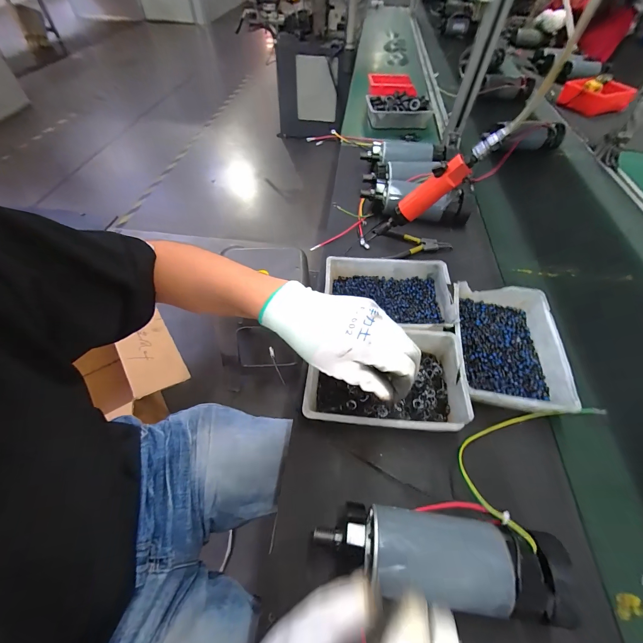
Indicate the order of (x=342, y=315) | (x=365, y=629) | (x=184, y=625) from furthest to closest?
(x=184, y=625) > (x=342, y=315) > (x=365, y=629)

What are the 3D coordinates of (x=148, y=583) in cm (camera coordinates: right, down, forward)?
(-22.8, 34.5, 39.5)

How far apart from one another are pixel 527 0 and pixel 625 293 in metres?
2.376

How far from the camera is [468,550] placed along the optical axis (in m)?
0.281

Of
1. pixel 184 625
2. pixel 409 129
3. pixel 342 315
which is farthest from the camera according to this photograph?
pixel 409 129

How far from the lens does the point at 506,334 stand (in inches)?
19.05

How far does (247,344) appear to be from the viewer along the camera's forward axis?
1386mm

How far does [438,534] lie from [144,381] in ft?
2.744

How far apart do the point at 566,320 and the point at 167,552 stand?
82.0 cm

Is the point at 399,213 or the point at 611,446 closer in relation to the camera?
the point at 611,446

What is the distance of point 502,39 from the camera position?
1757 millimetres

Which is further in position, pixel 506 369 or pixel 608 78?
pixel 608 78

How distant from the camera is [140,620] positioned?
0.380 metres

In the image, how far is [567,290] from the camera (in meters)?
0.653

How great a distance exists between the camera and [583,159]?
900mm

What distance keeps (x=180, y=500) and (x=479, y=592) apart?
0.409 meters

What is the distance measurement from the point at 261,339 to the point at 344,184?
2.584 feet

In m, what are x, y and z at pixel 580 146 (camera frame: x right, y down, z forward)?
(0.797, -0.539, 0.926)

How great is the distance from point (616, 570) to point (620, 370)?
14.28 inches

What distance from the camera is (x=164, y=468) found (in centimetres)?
46.2

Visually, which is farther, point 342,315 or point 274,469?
point 274,469

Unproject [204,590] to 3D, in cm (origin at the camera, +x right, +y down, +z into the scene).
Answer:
(-16.9, 39.0, 43.5)

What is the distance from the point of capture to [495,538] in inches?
11.20
